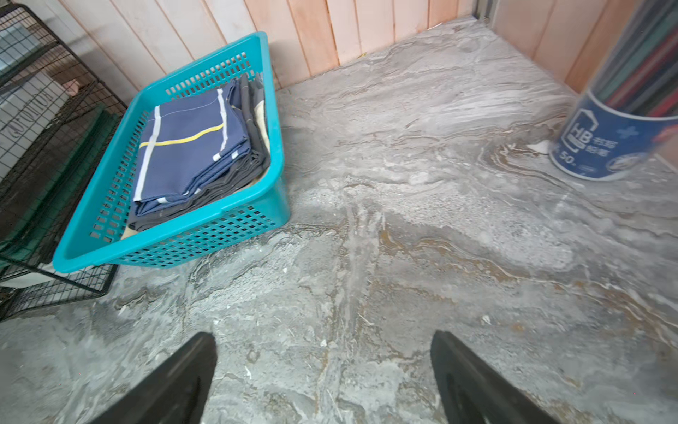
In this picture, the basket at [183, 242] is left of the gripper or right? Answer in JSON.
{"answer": "left"}

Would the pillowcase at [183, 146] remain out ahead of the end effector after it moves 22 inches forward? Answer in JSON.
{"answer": false}

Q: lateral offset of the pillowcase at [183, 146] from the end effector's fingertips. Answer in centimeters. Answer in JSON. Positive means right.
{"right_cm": -19.7}

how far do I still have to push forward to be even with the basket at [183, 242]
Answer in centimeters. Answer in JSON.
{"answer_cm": 15.3}

